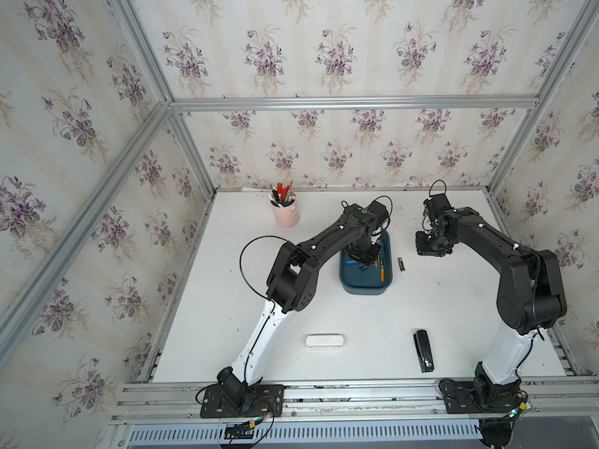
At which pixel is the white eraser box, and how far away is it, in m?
(319, 341), 0.809 m
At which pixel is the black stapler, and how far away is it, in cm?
(423, 346), 80.7 cm
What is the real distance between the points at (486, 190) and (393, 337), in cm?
77.7
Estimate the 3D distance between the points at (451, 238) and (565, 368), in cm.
52.3
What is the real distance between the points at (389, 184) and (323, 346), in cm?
71.7
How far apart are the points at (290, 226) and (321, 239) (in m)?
0.472
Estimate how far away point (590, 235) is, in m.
0.829
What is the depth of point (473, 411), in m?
0.731
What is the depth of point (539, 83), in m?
0.939
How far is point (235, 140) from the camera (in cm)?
108.9
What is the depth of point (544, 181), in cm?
99.8
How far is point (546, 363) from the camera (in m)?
0.808
